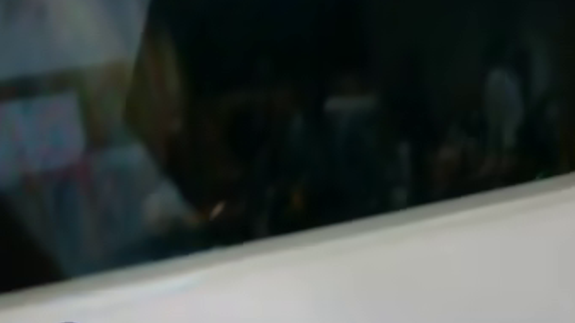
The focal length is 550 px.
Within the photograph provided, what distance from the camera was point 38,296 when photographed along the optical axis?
796 millimetres

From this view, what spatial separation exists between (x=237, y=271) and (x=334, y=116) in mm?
262

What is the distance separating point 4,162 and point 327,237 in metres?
0.452

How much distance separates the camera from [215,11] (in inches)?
31.32

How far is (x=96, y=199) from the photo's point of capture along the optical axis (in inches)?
31.72

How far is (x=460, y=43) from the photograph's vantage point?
2.704 feet

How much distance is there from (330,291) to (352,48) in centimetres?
35.7

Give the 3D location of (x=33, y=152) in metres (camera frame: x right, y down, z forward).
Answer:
(-0.342, -0.013, 0.796)

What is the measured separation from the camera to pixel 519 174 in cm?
84.8

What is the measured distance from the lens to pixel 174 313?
789 millimetres

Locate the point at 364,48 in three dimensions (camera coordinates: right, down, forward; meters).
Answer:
(0.116, -0.168, 0.814)

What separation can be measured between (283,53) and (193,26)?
0.427 ft

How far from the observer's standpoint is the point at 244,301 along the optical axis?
79.3cm

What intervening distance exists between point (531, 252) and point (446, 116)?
0.811 ft

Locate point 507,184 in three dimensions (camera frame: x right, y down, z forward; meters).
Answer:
(0.352, 0.037, 0.847)

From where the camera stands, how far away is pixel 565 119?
847mm

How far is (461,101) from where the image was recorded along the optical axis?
830 mm

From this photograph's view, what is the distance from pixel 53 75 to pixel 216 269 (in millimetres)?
344
